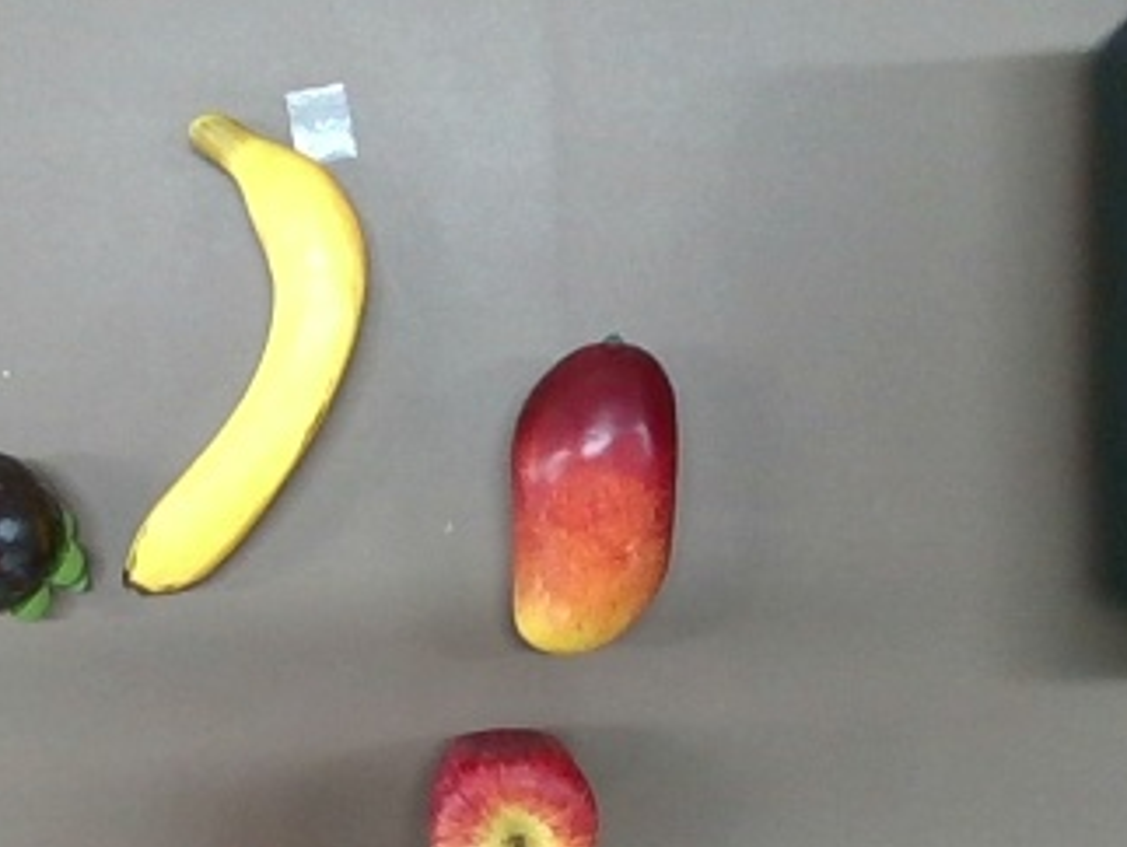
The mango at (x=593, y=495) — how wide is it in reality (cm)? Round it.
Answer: ~6 centimetres.
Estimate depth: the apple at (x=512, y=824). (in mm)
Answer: ~508 millimetres.
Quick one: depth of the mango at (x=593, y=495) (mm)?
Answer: ~498 millimetres.
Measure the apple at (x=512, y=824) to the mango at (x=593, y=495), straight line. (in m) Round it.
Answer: ~0.13 metres.
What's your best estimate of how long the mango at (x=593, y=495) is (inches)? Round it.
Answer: ~5 inches.
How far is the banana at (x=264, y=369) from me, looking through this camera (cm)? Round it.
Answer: ~53 centimetres.
